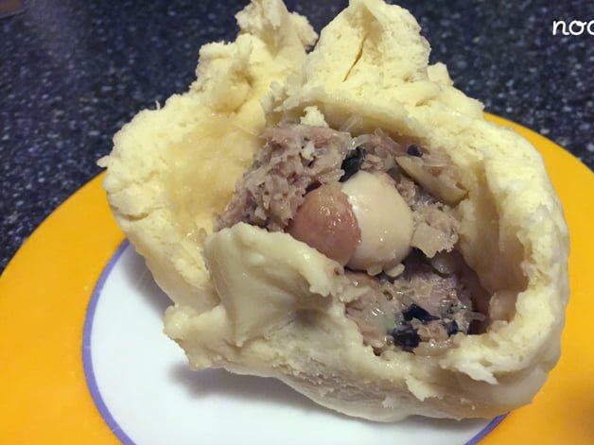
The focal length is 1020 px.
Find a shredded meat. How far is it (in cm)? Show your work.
Location: (382, 295)
Endpoints: (269, 134), (467, 331)
Span in pixels = √((467 − 269)² + (331 − 134)²) = 279 px
Real span ≈ 7.0 cm
Distance from the camera = focal length × real span ÷ span in pixels = 1020 × 7.0 ÷ 279 = 25.6 cm
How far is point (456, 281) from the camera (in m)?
0.26
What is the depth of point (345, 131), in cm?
25.9
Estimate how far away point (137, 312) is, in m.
0.28
